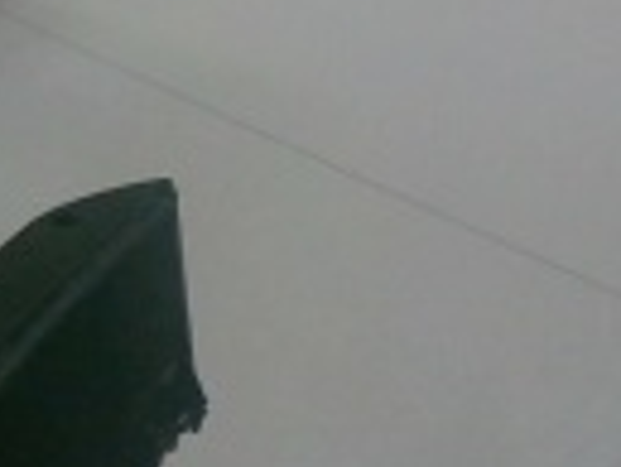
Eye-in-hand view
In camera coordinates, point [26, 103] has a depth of 14.7 inches.
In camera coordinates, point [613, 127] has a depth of 10.7 inches.
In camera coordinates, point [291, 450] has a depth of 8.4 inches.
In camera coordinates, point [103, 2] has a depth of 17.0 inches.
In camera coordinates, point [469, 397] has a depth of 8.3 inches.
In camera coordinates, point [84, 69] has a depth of 15.1 inches.
